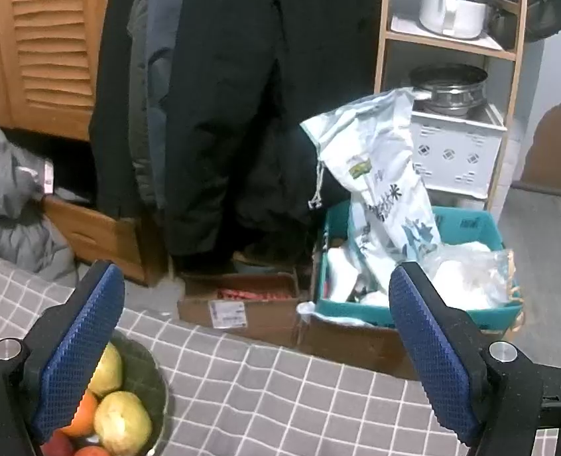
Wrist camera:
[request] Measure the straight-line distance from the spot at pixel (107, 399) to the spot at pixel (38, 19). (Unit: centimetres)
[reply] Roughly 79.4 cm in a straight line.
[request] What is the direct line distance between the spot at pixel (477, 142) and the spot at pixel (199, 447), in centimetres?
[reply] Approximately 72.4 cm.
[request] Say which is nearer to the lens: the spot at pixel (86, 199) or the spot at pixel (38, 19).
[reply] The spot at pixel (38, 19) sits closer.
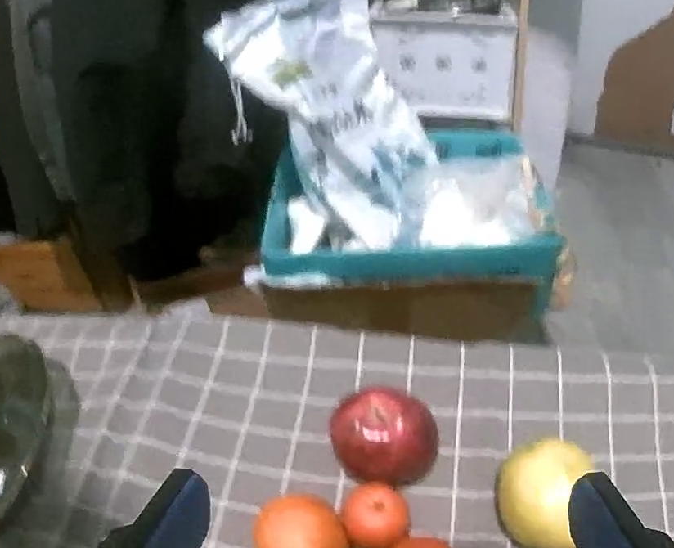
[request] Measure the straight-line distance from the spot at pixel (459, 284) to the spot at pixel (32, 262). (Unit: centimetres)
[reply] Roughly 87.8 cm in a straight line.
[request] What is the direct line distance between the spot at pixel (226, 176) and the spot at pixel (644, 381), in centimetres?
[reply] Approximately 60.1 cm.
[request] Say which is nearer to the lens: the spot at pixel (439, 236) or the spot at pixel (226, 176).
[reply] The spot at pixel (439, 236) sits closer.
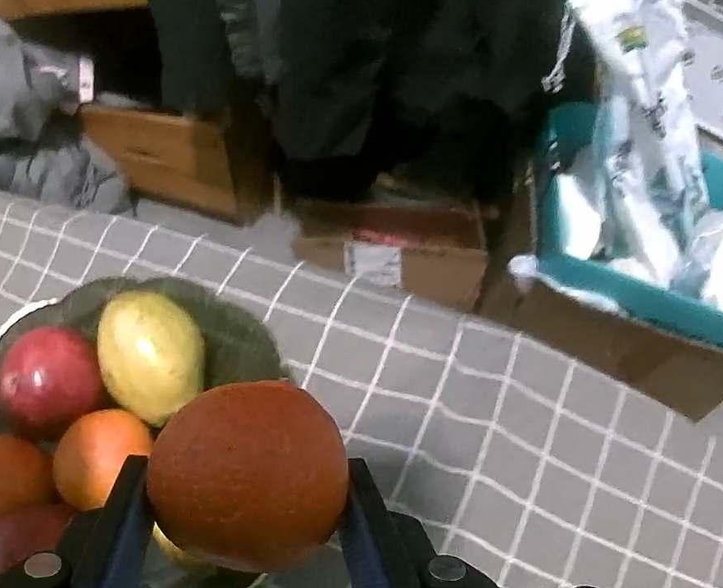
[request] Measure the straight-line distance from the spot at pixel (93, 571) to the spot at pixel (406, 44). (Unit: centimetres)
[reply] Roughly 57.0 cm in a straight line.
[request] What is the direct line distance between the spot at pixel (202, 10) and the spot at pixel (592, 168), in centimetres?
[reply] Approximately 45.7 cm.
[request] Say which is nearer to the lens: the spot at pixel (93, 571) or the spot at pixel (406, 44).
[reply] The spot at pixel (93, 571) sits closer.
